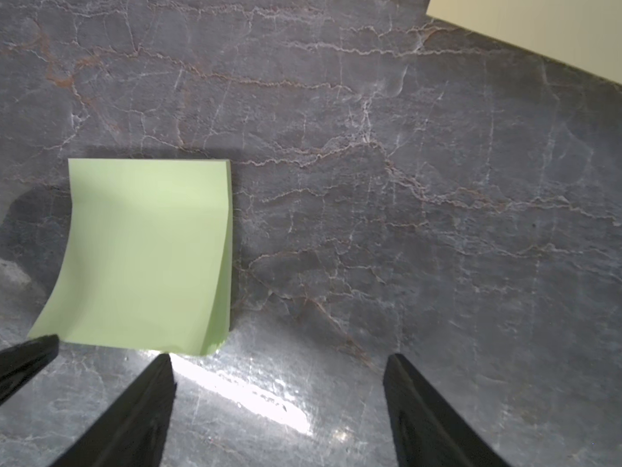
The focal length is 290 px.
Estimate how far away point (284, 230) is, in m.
0.138
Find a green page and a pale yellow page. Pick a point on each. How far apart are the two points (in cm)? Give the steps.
Green page: at (143, 286), depth ~ 13.9 cm
Pale yellow page: at (592, 9), depth ~ 12.5 cm
Gap across the image ~ 22.9 cm
Depth gap = 13.9 - 12.5 = 1.4 cm
Straight-line distance = sqrt(gap across the image**2 + depth gap**2) = sqrt(22.9**2 + 1.4**2) = 22.9 cm
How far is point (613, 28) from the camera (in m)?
0.124
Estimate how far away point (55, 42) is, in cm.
15.5
